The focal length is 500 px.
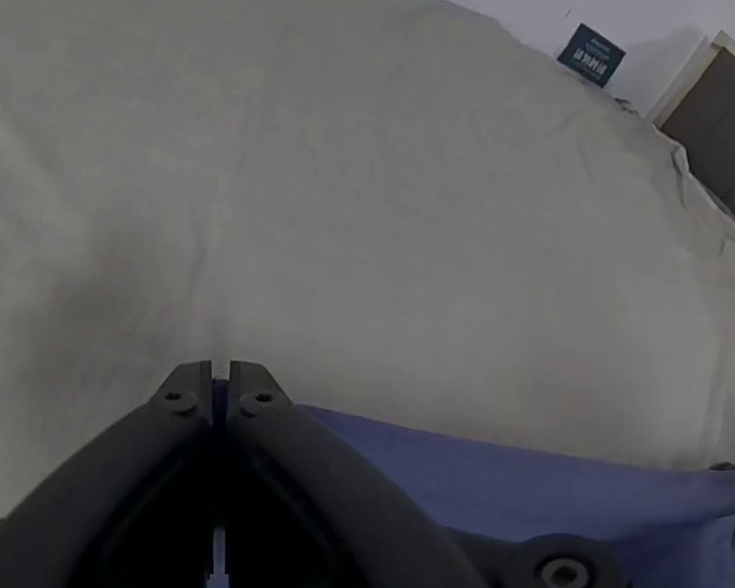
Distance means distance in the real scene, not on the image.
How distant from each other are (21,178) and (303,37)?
0.384m

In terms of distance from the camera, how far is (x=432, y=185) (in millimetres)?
481

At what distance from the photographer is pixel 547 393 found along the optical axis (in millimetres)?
418

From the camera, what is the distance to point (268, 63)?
17.84 inches

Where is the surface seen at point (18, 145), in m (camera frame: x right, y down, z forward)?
(-0.226, -0.088, 0.261)

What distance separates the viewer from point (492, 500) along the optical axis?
207mm

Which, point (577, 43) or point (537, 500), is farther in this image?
point (577, 43)

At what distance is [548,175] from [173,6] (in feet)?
1.673

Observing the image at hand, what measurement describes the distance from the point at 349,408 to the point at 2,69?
0.350 m

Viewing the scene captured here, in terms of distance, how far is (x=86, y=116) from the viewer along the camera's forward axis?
0.302 metres

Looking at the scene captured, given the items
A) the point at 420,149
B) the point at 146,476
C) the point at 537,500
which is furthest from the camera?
the point at 420,149

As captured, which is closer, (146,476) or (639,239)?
(146,476)

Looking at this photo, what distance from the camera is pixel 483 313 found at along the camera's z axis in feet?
1.386

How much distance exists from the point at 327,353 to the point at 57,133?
0.779 ft

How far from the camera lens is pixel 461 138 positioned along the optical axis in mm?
570

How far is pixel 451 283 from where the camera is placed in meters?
0.421

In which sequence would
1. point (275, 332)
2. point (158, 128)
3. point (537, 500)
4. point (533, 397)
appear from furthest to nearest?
1. point (533, 397)
2. point (158, 128)
3. point (275, 332)
4. point (537, 500)

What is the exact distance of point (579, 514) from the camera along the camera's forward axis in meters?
0.234

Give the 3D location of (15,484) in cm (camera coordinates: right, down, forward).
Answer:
(-14.9, 10.0, 18.6)

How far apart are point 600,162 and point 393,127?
1.500 ft

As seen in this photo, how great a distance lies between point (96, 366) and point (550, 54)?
123.8cm

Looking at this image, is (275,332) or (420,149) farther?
(420,149)

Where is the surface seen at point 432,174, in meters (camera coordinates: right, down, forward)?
(0.066, -0.115, 0.493)
